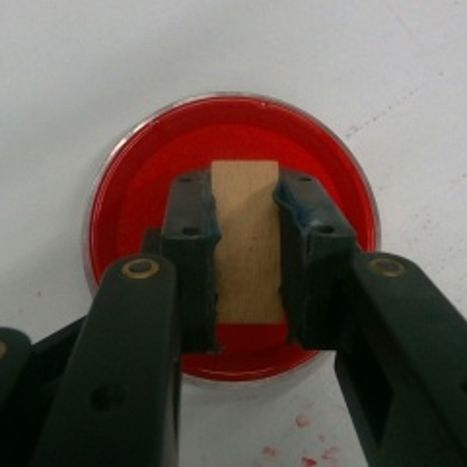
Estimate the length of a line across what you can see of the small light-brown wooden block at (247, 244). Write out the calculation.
Real span: about 3.9 cm
Endpoints: (244, 163), (250, 322)
Span in the image = sqrt((250 - 244)^2 + (322 - 163)^2) = 159 px
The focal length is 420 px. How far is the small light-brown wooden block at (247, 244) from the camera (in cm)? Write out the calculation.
Depth = focal length * real span / span in the image = 420 * 3.9 / 159 = 10.3 cm
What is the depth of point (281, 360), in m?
0.110
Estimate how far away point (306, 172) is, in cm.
11.6
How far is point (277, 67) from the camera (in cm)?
13.2
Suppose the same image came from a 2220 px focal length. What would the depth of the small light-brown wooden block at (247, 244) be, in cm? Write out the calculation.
Depth = focal length * real span / span in the image = 2220 * 3.9 / 159 = 54.5 cm
